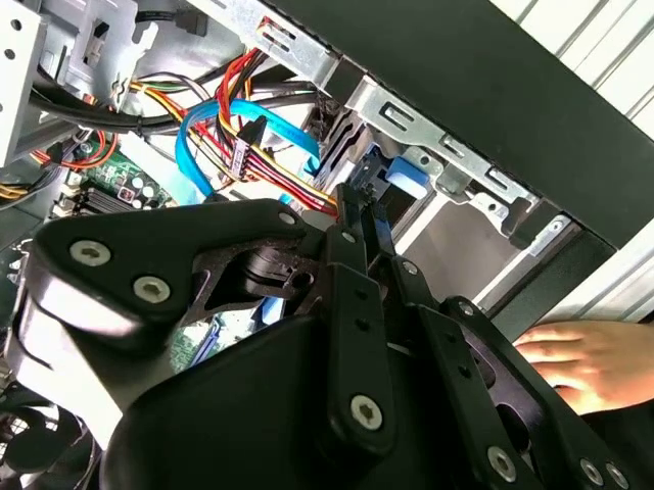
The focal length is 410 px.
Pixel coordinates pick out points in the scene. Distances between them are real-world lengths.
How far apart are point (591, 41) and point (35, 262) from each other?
1.147 feet

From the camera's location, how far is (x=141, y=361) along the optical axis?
69mm

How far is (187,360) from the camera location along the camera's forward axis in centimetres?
40.3

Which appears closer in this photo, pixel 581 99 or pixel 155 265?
pixel 155 265

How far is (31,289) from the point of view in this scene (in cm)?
6.8

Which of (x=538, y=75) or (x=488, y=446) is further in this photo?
(x=538, y=75)

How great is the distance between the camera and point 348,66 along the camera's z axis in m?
0.13

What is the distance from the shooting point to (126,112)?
0.27m

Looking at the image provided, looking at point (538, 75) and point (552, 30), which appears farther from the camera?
point (552, 30)

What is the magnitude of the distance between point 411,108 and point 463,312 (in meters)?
0.07

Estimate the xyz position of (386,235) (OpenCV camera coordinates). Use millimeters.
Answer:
(21, -3, 143)

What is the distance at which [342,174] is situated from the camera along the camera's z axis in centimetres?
17.2

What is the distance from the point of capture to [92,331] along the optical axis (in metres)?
0.07

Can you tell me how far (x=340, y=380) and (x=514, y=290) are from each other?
129 millimetres

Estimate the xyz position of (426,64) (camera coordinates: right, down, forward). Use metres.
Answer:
(0.032, -0.056, 0.126)

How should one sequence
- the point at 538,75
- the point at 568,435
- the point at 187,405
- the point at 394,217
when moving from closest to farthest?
the point at 187,405 < the point at 568,435 < the point at 538,75 < the point at 394,217

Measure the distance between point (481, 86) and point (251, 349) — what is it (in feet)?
0.36

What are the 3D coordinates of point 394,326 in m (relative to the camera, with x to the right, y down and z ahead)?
(0.018, 0.022, 0.108)

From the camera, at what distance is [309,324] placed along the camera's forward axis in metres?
0.09

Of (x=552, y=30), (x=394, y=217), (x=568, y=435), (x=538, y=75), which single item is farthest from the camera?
(x=552, y=30)

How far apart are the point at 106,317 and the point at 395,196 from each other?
0.414 feet

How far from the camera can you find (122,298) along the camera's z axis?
66 millimetres

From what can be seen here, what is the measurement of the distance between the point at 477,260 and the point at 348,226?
0.12 m
